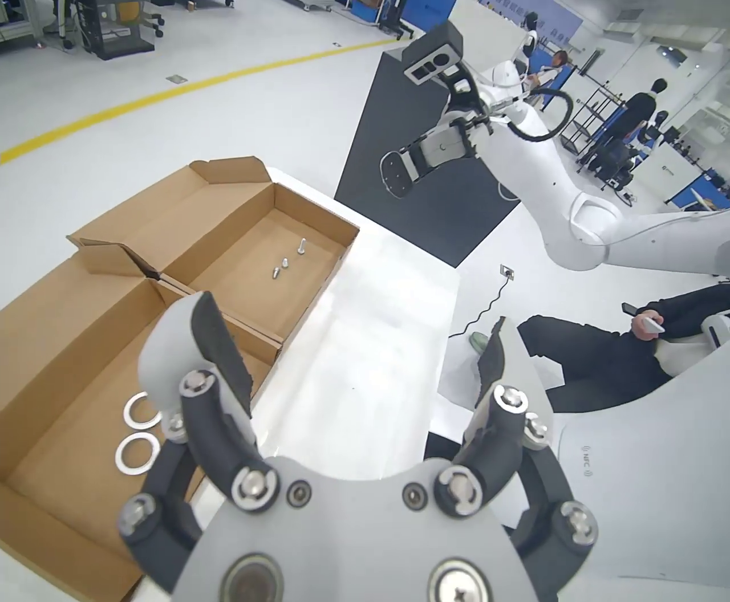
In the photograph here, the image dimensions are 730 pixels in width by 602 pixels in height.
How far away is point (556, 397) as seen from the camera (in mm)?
1003

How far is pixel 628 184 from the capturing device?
4660mm

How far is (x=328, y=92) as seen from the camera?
2.797 m

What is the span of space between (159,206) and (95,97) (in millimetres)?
2004

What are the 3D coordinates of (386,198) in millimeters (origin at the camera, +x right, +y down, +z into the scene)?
(149, -509, 1297)

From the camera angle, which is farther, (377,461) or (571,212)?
(571,212)

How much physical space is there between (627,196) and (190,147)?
6409mm

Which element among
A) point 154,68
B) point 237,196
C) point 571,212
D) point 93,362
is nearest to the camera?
point 93,362

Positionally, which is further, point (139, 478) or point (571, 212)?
point (571, 212)

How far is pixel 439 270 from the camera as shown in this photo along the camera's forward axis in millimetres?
713

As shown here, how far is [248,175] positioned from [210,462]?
0.661 m

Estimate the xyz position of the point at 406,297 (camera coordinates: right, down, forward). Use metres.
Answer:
(0.115, -0.015, 0.624)

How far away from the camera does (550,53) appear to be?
4321mm

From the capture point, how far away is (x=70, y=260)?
48.4cm

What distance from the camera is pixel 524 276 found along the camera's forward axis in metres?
2.152

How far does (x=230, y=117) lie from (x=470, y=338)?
229.8 centimetres

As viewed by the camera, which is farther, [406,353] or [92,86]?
[92,86]

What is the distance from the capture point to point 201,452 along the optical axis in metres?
0.063

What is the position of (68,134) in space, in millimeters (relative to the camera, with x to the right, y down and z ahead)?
(-1632, -966, 1384)

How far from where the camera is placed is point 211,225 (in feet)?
1.566

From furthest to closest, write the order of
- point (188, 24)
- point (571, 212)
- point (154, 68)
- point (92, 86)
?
1. point (188, 24)
2. point (154, 68)
3. point (92, 86)
4. point (571, 212)

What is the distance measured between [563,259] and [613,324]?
8.561 ft

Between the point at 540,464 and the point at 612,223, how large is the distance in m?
0.569
